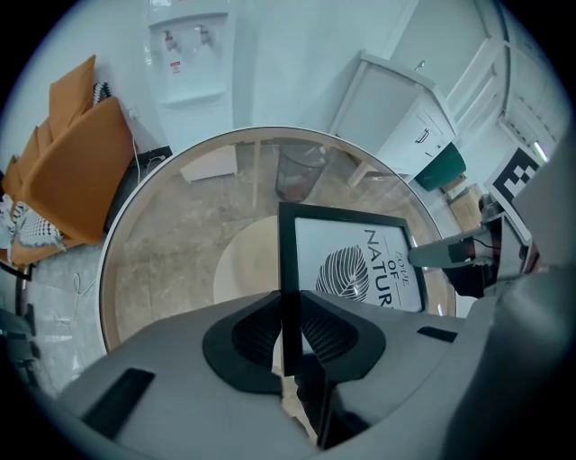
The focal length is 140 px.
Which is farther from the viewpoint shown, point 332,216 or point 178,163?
point 178,163

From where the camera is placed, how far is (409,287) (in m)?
0.12

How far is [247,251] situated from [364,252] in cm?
29.7

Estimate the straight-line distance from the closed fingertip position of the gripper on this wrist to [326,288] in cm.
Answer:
2.5

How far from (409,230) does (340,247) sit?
0.12 m

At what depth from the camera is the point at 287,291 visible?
0.10 metres

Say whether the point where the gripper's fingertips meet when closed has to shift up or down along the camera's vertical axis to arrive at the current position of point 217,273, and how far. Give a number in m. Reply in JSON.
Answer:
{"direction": "down", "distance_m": 0.073}

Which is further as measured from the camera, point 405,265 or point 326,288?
point 405,265

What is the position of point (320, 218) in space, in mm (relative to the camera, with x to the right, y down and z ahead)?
(32, -7, 131)

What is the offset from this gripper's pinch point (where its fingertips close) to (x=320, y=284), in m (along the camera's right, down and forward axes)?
(0.020, -0.002, 0.001)

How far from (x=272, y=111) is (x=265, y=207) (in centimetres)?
63.2

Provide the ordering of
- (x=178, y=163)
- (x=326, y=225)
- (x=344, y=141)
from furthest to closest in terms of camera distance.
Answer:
1. (x=344, y=141)
2. (x=178, y=163)
3. (x=326, y=225)

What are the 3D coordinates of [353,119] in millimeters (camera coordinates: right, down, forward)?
(434, -714, 724)

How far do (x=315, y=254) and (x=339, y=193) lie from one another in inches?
32.15

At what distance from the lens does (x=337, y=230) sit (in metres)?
0.13

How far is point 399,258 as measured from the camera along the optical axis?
0.437 feet

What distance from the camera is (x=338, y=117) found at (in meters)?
0.79

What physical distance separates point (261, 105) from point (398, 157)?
3.119ft

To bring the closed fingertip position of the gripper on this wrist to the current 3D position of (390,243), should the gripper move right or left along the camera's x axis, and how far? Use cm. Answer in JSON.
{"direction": "right", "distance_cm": 11.1}

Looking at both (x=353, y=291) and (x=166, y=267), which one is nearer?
(x=353, y=291)

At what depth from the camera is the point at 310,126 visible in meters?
0.87

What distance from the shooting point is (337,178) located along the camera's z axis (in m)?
0.91

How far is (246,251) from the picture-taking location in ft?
1.16

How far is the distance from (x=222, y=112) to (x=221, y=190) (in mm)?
376

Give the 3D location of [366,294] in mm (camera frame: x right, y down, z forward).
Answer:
(77, 67, 114)

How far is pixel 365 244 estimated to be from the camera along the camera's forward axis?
0.13 m

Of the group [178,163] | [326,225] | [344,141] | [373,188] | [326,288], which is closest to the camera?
[326,288]
